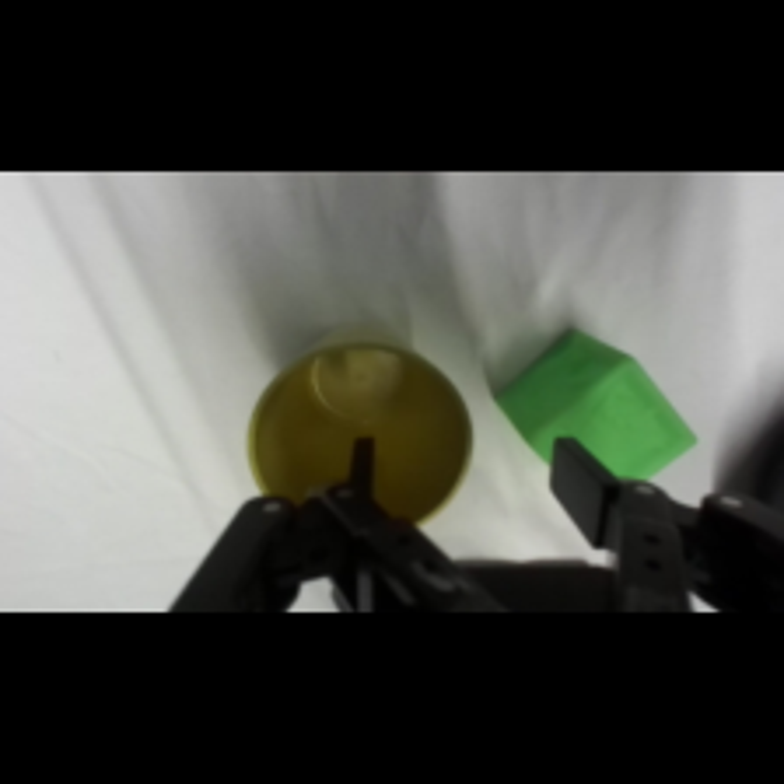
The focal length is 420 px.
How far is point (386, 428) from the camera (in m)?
0.216
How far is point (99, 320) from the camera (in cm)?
20.6
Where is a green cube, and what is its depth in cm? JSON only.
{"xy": [596, 407], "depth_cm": 17.9}
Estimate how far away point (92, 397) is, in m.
0.219
